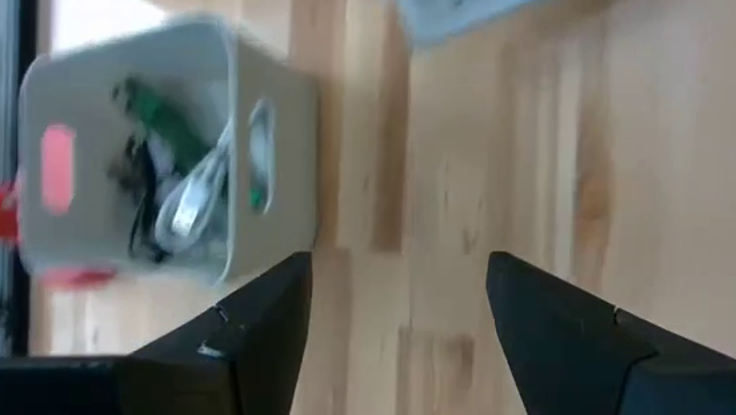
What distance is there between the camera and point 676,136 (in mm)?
188

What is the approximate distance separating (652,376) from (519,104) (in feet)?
0.610

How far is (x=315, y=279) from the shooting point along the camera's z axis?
0.917 ft

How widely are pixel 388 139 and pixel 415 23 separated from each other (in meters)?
0.067

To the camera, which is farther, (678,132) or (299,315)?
(678,132)

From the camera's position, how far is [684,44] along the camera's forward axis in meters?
0.186

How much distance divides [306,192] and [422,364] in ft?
0.395

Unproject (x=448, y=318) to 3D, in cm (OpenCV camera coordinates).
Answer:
(4.4, 6.1, 23.9)

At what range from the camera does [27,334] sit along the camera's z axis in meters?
0.449

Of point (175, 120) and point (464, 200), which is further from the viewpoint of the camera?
point (175, 120)

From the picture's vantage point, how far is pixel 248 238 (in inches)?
8.25

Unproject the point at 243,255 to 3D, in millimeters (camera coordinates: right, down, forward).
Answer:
(-60, 23, 208)

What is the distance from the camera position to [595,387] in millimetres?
65

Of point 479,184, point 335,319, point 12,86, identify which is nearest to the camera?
point 479,184

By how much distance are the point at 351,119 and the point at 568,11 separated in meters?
0.129

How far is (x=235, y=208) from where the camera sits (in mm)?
200

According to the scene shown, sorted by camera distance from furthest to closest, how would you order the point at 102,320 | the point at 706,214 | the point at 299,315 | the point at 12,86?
the point at 12,86
the point at 102,320
the point at 706,214
the point at 299,315

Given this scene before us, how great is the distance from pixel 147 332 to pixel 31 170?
0.153 m

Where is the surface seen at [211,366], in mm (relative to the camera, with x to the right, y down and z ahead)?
(-21, 21, 57)

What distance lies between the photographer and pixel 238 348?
2.46 inches

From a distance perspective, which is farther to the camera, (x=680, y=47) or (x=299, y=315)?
(x=680, y=47)

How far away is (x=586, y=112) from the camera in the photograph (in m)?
0.205

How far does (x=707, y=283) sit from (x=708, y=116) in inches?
2.83
